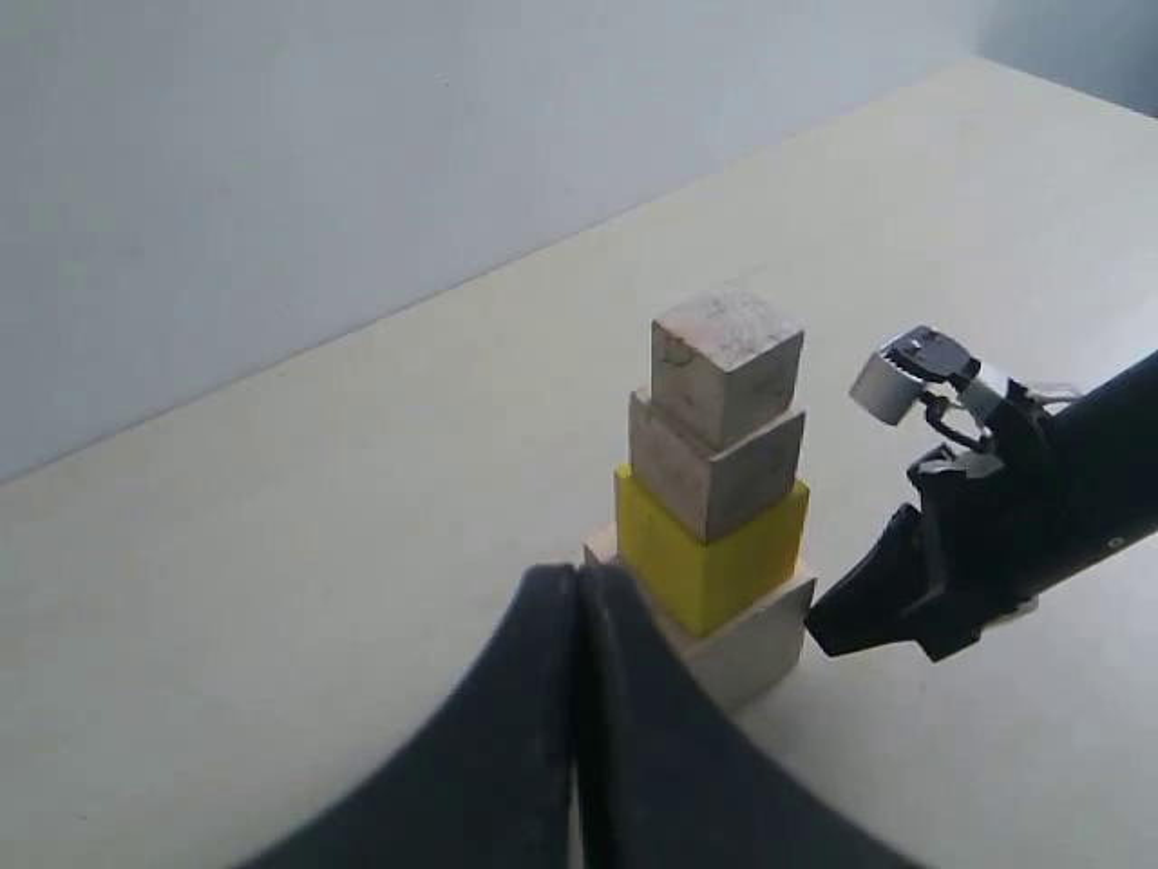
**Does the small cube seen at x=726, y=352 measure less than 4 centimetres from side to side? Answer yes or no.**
no

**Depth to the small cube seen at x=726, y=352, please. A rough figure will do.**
approximately 31 centimetres

